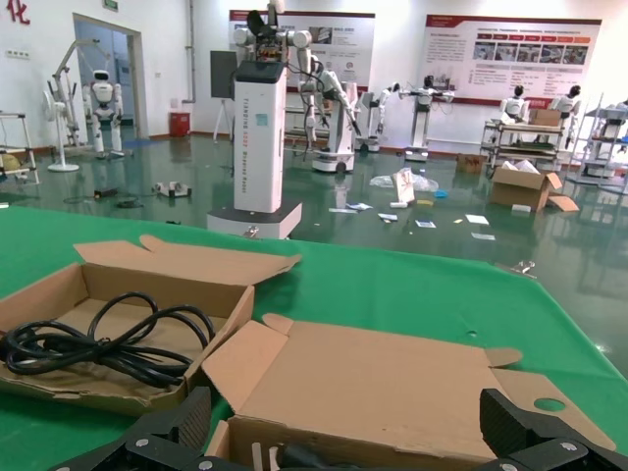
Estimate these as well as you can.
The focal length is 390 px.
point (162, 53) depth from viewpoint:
6.47 m
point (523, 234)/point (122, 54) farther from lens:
point (122, 54)
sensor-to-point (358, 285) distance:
0.63 m
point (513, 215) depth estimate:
4.11 m
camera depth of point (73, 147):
5.61 m
